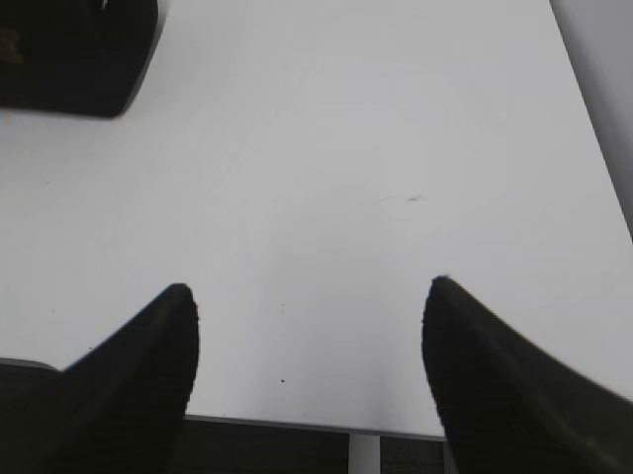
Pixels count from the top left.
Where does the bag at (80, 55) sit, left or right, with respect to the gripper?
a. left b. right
a. left
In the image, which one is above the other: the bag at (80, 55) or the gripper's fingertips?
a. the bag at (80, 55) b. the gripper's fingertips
a. the bag at (80, 55)
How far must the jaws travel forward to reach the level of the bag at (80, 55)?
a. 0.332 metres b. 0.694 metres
a. 0.332 metres
